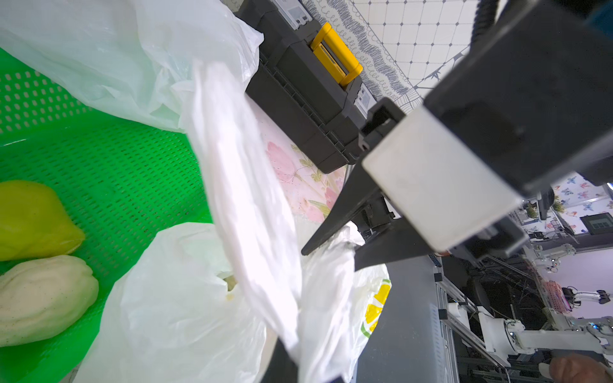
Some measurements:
**Question:** Looking at the image, does the green basket located at (120,170) sit to the right of the end effector? True or false?
**Answer:** false

**Question:** Please estimate how far the green basket located at (120,170) lies ahead of the gripper tips along its pointing axis.
**Answer:** roughly 22.7 cm

